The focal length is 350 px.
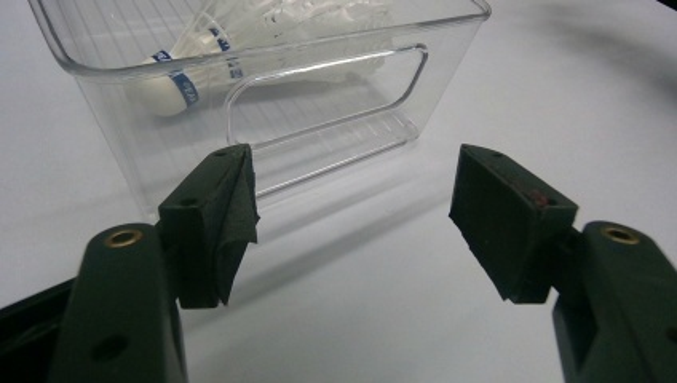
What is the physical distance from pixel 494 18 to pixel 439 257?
11.30 inches

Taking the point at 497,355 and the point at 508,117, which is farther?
the point at 508,117

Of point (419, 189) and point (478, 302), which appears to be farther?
point (419, 189)

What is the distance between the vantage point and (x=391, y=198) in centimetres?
18.0

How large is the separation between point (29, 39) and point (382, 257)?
0.737 feet

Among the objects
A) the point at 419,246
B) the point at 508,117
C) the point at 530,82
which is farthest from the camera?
the point at 530,82

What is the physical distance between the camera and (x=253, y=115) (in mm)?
191

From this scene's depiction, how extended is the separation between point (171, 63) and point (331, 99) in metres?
0.134

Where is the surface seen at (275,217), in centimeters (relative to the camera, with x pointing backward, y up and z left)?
(-15.9, -1.2, 2.9)

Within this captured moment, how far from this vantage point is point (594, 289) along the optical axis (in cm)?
6.2

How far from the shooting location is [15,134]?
15.5 cm

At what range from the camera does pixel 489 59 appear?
287mm

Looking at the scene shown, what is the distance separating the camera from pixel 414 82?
16.0 centimetres

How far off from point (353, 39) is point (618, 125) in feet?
0.877

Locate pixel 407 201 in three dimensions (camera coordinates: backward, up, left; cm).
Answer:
(-18.1, -0.5, -3.6)

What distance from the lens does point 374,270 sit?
15.4 cm

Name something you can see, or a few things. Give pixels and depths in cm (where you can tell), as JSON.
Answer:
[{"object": "white feathered shuttlecock", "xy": [192, 67], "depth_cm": 8.9}, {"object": "clear rectangular plastic bin", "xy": [320, 102]}]

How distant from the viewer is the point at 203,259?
2.91 inches
